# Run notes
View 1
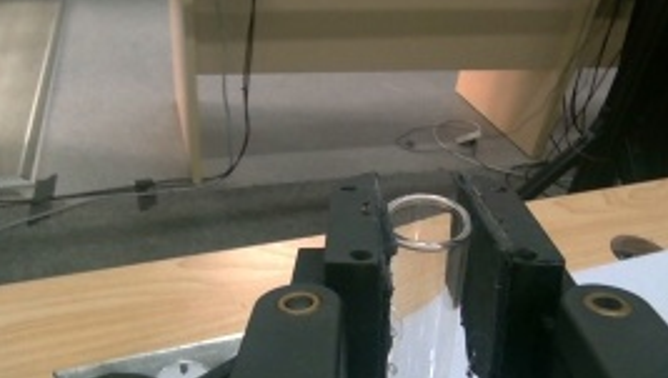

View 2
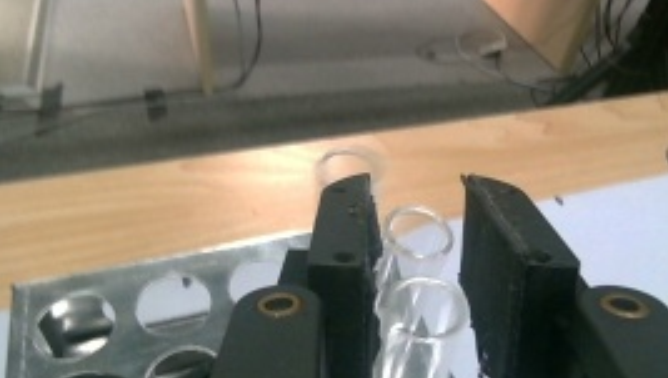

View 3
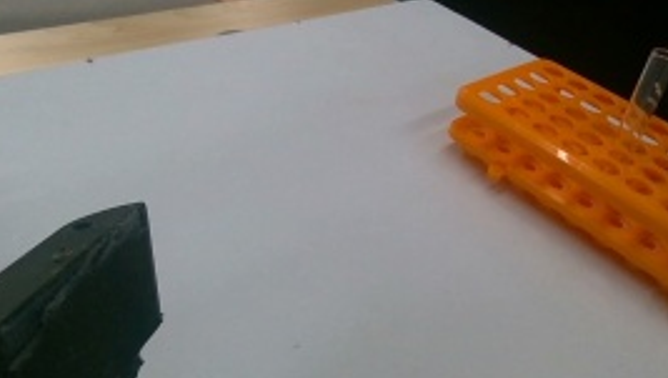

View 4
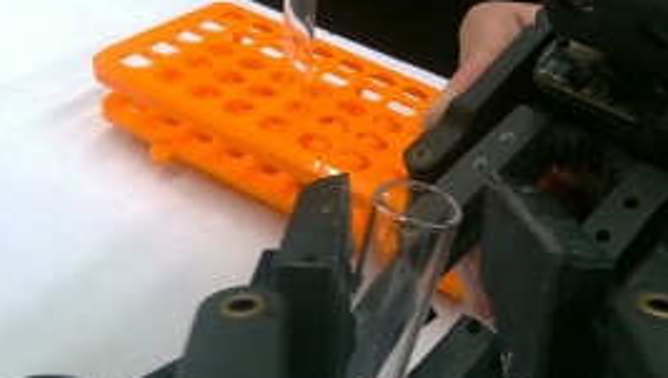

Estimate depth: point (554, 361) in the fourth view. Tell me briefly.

0.07 m or so.

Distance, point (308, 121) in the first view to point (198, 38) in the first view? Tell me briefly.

About 0.67 m apart.

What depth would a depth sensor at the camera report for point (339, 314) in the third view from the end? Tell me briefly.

Its depth is about 0.08 m.

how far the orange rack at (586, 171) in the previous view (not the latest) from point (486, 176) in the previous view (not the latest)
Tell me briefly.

I get 0.08 m.

